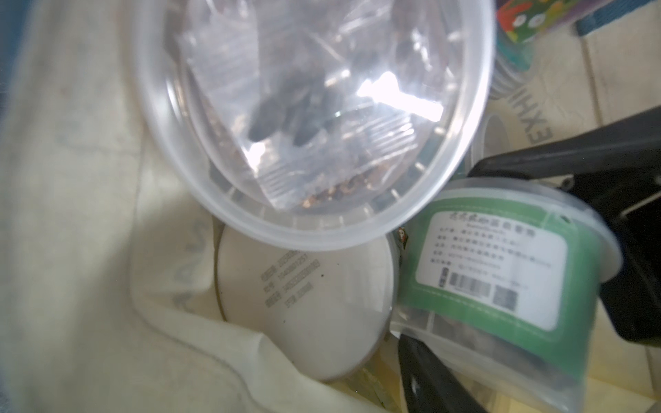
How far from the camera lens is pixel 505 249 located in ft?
0.265

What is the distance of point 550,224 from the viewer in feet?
0.261

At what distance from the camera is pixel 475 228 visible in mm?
85

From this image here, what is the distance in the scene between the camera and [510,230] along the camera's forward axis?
8.1 centimetres

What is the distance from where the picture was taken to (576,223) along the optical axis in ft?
0.262

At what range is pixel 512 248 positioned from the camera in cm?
8.0

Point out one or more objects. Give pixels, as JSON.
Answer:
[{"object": "clear lid", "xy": [311, 117]}]

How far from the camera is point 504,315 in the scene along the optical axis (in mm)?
75

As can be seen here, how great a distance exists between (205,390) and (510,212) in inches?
4.99

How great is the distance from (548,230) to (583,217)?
0.047 feet

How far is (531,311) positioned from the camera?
75 millimetres

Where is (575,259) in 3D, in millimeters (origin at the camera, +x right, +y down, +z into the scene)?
(84, 16, 78)

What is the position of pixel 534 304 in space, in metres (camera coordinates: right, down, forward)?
(0.068, 0.030, 0.076)
